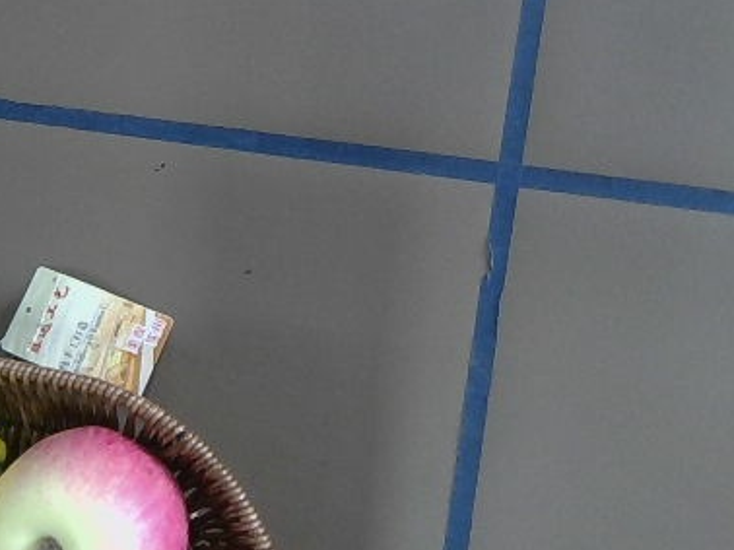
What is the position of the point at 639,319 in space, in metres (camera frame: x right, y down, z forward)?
(0.116, 0.019, 0.394)

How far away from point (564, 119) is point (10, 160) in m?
0.26

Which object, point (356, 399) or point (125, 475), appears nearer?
point (125, 475)

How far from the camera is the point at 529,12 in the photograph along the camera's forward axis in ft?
1.31

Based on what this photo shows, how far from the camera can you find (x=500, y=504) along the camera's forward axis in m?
0.40

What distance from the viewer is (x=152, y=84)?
16.37 inches

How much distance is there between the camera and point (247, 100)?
1.350 feet

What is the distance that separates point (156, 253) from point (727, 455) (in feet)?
0.86

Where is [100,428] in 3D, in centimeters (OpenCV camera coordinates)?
(-11.0, 6.3, 37.0)

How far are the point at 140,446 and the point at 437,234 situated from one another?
15.7 cm

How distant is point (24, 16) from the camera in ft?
1.39

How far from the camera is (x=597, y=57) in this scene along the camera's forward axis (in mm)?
397

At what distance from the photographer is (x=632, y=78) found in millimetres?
395

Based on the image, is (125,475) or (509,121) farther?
(509,121)

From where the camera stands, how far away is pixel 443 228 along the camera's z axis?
1.321 ft

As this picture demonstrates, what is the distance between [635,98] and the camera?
1.297 ft

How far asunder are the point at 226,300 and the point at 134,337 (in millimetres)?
45

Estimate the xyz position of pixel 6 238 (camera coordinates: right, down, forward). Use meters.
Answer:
(-0.173, -0.017, 0.421)

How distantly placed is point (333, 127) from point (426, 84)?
0.05 meters
